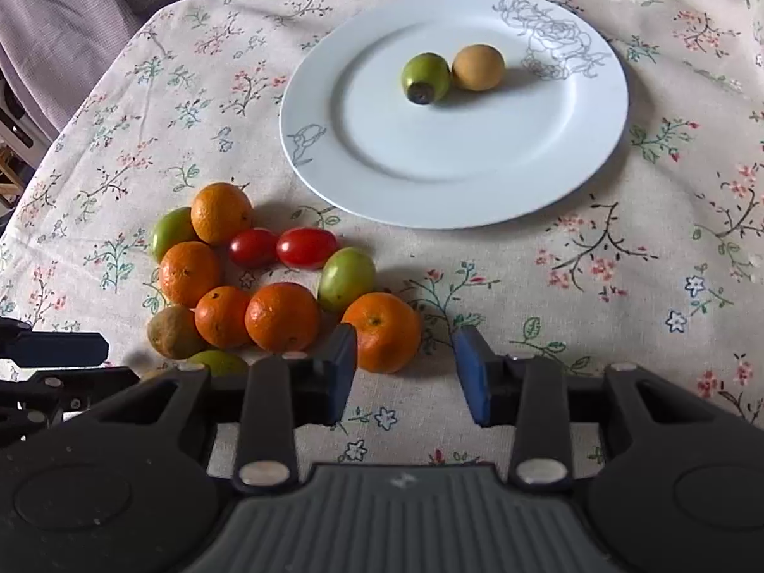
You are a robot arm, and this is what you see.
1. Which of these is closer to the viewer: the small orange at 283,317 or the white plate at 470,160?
The small orange is in front.
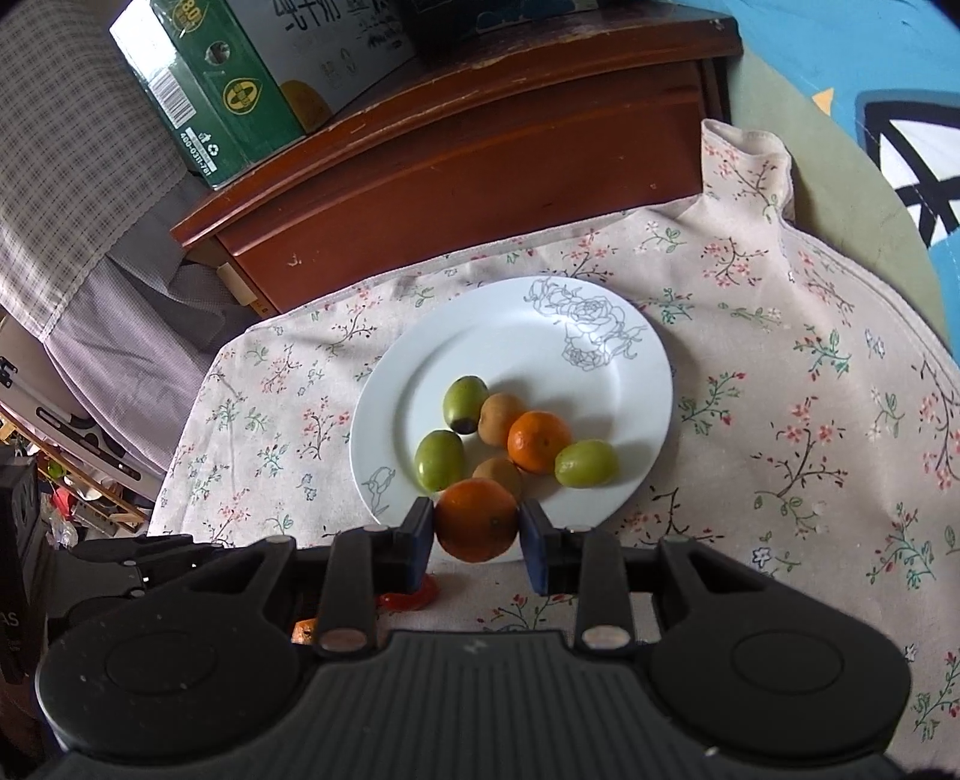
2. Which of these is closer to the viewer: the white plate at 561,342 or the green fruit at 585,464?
The green fruit is in front.
